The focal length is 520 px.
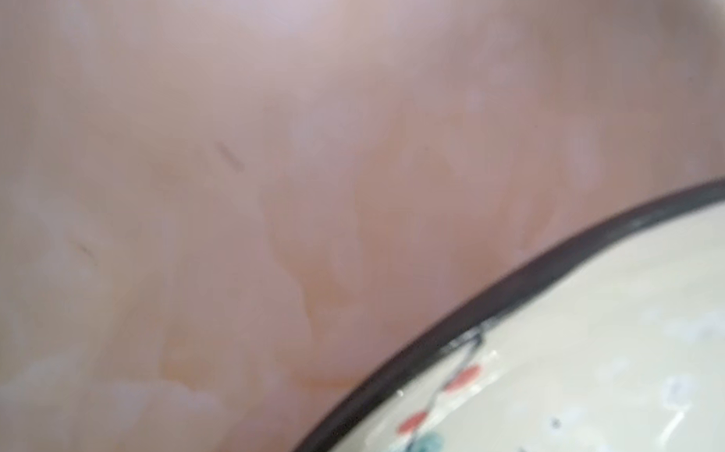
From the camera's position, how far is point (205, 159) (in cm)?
8.9

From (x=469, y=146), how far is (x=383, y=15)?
32mm

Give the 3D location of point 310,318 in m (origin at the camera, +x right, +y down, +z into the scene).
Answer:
(-0.011, 0.018, 0.104)

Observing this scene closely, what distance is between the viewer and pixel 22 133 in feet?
0.241

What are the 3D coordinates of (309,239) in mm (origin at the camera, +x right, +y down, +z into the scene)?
(-11, 3, 101)

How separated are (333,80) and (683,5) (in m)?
0.104

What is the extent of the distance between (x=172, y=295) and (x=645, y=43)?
0.129m

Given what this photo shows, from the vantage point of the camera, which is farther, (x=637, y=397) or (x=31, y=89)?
(x=637, y=397)

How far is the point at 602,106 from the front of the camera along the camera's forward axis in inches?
5.52

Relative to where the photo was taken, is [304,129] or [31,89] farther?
[304,129]

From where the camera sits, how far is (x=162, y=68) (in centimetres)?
8.3

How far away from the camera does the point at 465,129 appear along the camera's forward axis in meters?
0.118

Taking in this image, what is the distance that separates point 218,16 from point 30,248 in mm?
46

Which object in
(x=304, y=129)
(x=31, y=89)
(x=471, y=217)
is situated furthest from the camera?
(x=471, y=217)

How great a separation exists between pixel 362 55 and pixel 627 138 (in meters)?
0.081

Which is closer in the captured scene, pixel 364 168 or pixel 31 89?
pixel 31 89

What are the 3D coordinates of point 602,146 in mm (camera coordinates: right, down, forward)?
(58, -17, 142)

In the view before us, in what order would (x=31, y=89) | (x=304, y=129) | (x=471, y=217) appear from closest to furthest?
(x=31, y=89)
(x=304, y=129)
(x=471, y=217)

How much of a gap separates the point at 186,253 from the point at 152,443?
3.4cm

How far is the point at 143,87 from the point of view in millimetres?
82

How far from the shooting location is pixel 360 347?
0.364 ft

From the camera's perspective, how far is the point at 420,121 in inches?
4.39

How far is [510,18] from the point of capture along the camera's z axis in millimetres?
120
